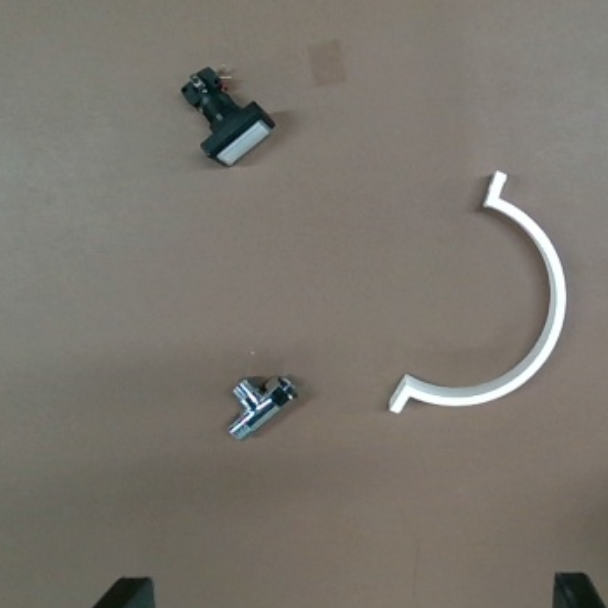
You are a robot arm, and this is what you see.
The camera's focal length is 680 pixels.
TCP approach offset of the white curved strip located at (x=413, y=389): 34.9 cm
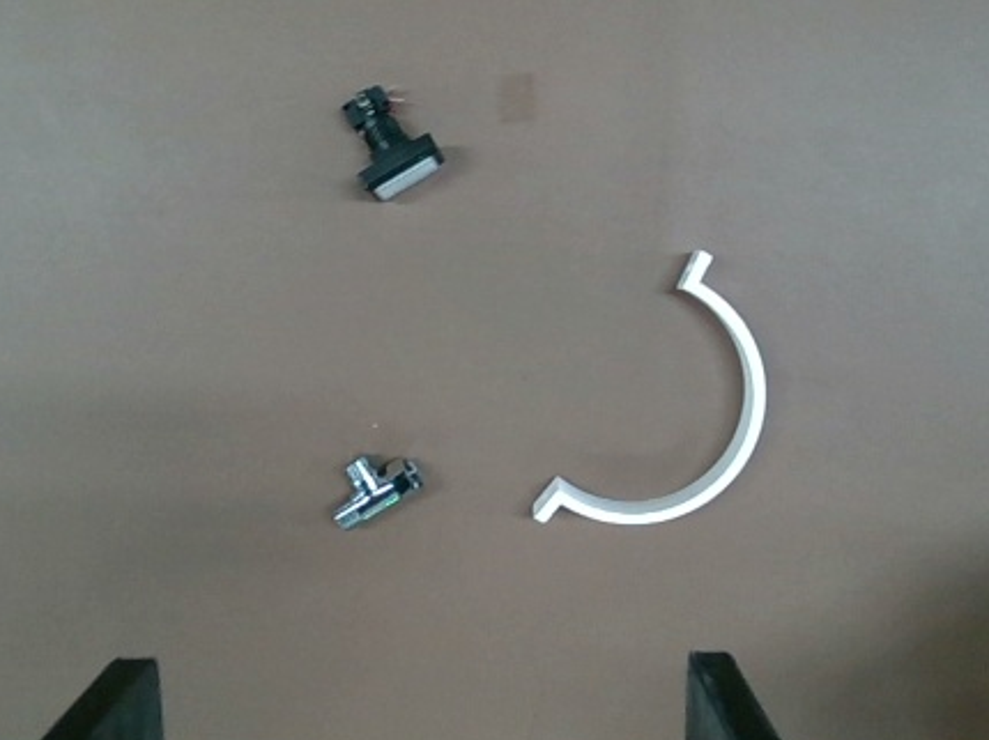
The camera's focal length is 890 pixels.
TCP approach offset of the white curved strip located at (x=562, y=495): 38.7 cm
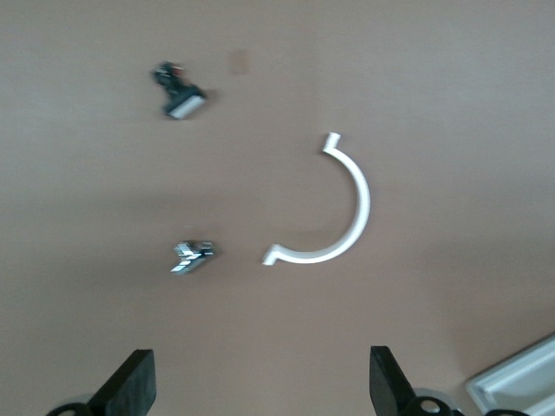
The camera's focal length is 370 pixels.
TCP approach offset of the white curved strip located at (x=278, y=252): 33.3 cm
